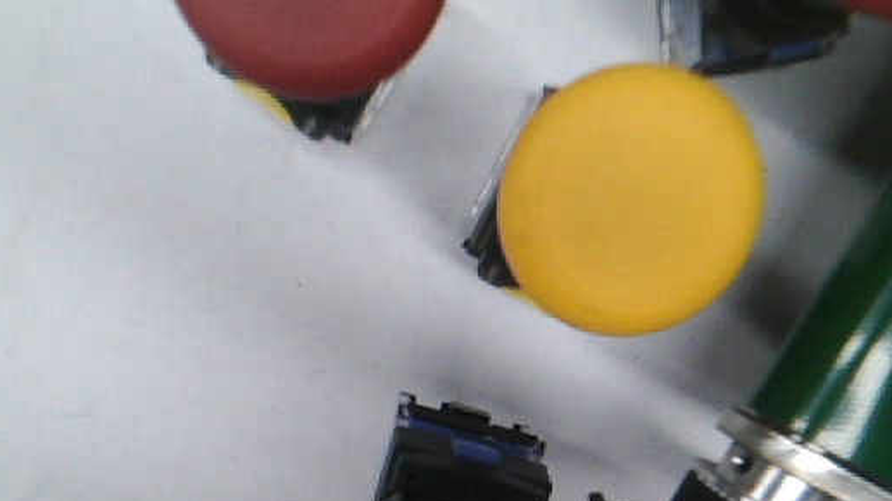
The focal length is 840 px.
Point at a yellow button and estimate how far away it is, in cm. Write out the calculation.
Location: (632, 185)
Opposite edges: (630, 66), (630, 332)
Apparent size = 332 − 66 = 266 px
Real size ≈ 3.8 cm
Distance from the camera = focal length × real size / apparent size = 840 × 3.8 / 266 = 12.0 cm
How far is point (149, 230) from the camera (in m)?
0.193
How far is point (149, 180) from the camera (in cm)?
19.0
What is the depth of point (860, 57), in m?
0.191
